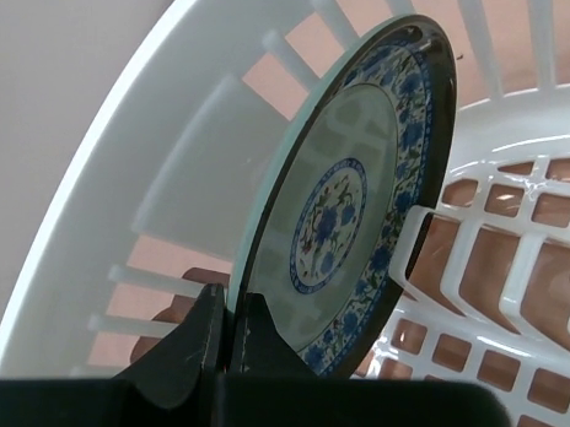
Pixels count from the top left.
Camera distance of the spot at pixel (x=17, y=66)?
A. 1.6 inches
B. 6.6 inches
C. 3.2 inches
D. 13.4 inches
D
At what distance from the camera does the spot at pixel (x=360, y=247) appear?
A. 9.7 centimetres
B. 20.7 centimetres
B
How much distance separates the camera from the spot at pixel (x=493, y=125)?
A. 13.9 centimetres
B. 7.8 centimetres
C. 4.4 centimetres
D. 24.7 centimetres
D
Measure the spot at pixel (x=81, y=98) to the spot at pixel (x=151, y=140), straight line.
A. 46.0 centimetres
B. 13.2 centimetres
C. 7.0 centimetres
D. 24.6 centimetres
D
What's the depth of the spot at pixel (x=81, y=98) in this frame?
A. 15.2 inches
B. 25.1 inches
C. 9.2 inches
A
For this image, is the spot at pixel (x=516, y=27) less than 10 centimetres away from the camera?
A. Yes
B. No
B
